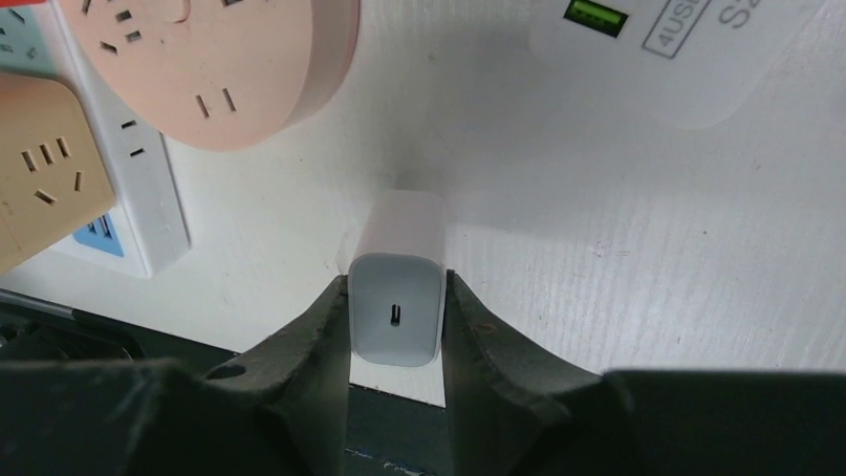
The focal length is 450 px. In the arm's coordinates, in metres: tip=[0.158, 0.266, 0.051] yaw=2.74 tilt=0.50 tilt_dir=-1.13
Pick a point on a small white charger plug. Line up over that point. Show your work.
Small white charger plug: at (395, 329)
Spot straight below the gripper: (402, 279)
Error right in the picture ≈ 0.006 m
Error up in the picture ≈ -0.002 m
Picture right, in the arm's axes = (cos(yaw), sin(yaw)) = (cos(2.74), sin(2.74)) = (-0.920, 0.391)
Picture up, in the arm's axes = (-sin(yaw), cos(yaw)) = (-0.391, -0.920)
Move = error right × picture right + error up × picture up = 0.006 × (-0.920, 0.391) + (-0.002) × (-0.391, -0.920) = (-0.005, 0.004) m
Goal = tip + move = (0.158, 0.266) + (-0.005, 0.004) = (0.153, 0.270) m
Length of the move = √((-0.005)² + 0.004²) = 0.006 m
Lined up before moving (within 0.02 m)? 0.006 < 0.02, so yes
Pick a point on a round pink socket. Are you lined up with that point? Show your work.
Round pink socket: at (229, 47)
Spot straight below the gripper: (402, 279)
Error right in the picture ≈ -0.059 m
Error up in the picture ≈ 0.067 m
Picture right, in the arm's axes = (cos(yaw), sin(yaw)) = (cos(2.74), sin(2.74)) = (-0.920, 0.391)
Picture up, in the arm's axes = (-sin(yaw), cos(yaw)) = (-0.391, -0.920)
Move = error right × picture right + error up × picture up = -0.059 × (-0.920, 0.391) + 0.067 × (-0.391, -0.920) = (0.028, -0.085) m
Goal = tip + move = (0.158, 0.266) + (0.028, -0.085) = (0.186, 0.181) m
Length of the move = √(0.028² + (-0.085)²) = 0.089 m
Lined up (within 0.02 m)? 0.089 ≥ 0.02, so no
